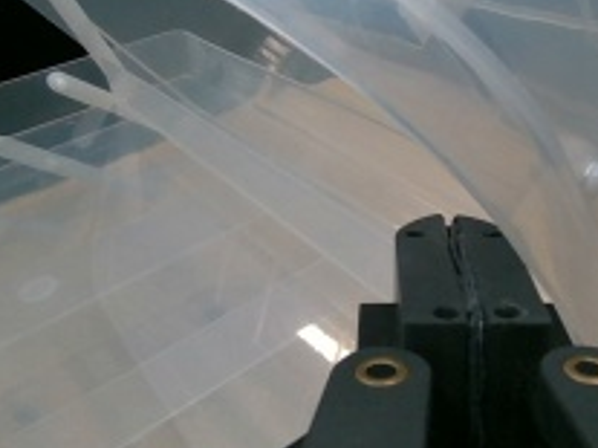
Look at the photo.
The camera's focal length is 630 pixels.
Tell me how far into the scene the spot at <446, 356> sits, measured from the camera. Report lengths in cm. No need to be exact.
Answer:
About 8 centimeters
